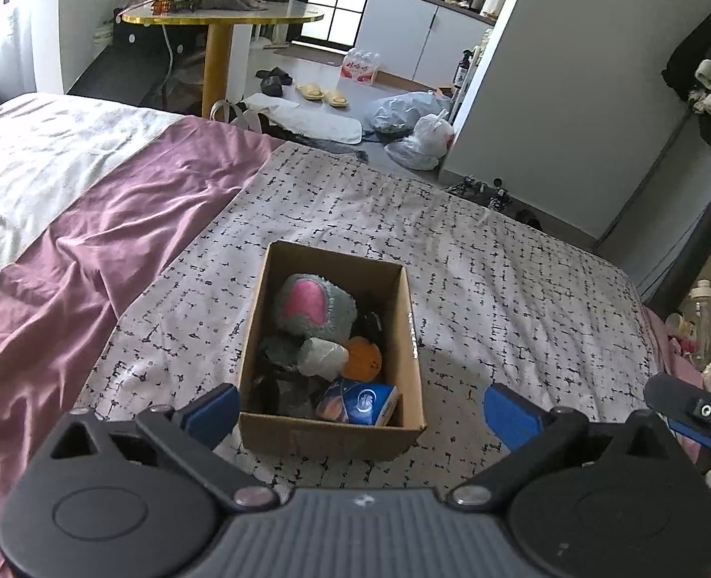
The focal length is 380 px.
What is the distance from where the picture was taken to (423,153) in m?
1.586

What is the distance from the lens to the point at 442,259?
592 mm

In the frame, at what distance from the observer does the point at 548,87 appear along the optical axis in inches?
47.57

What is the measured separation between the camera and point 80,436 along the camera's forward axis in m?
0.072

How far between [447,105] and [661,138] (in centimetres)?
104.7

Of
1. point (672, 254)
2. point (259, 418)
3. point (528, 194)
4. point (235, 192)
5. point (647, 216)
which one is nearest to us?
point (259, 418)

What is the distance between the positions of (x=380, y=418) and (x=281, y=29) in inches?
129.23

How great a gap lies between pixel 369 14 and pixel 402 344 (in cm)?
260.1

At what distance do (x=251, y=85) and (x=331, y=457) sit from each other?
2.191m

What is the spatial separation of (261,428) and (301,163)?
20.91 inches

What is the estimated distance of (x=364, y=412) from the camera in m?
0.321

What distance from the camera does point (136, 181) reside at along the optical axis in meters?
0.557

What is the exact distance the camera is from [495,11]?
6.284 ft

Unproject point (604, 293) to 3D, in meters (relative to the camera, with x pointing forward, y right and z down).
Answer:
(0.631, 0.499, 0.005)

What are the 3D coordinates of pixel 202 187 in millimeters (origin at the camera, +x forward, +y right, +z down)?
(581, -259, -172)

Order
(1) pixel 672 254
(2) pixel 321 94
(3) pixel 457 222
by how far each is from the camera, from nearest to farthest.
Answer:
(3) pixel 457 222 → (1) pixel 672 254 → (2) pixel 321 94

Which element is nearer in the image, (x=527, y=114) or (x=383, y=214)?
(x=383, y=214)

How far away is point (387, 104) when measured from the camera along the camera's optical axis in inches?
65.71

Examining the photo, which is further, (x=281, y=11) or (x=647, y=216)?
(x=647, y=216)

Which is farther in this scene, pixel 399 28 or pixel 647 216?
pixel 399 28

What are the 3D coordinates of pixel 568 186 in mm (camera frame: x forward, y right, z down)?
(1490, 987, -482)

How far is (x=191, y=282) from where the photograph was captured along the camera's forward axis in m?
0.444

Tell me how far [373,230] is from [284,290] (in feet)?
0.824
